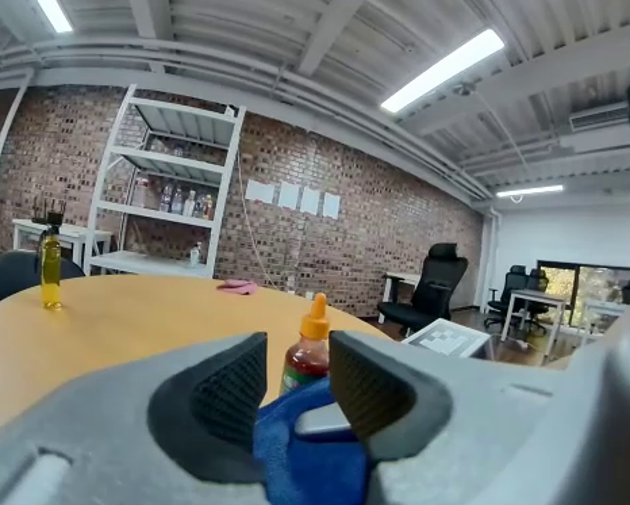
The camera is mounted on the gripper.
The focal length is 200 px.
* **the surface at 179,137 depth beyond the bottle at 308,348 (m):** 1.39
* **closest to lens, the surface at 379,96 or the surface at 312,362:** surface at 312,362
* **viewer distance to the surface at 417,209 (m):** 3.20
* **the surface at 486,220 depth (from camera) (m):** 4.51
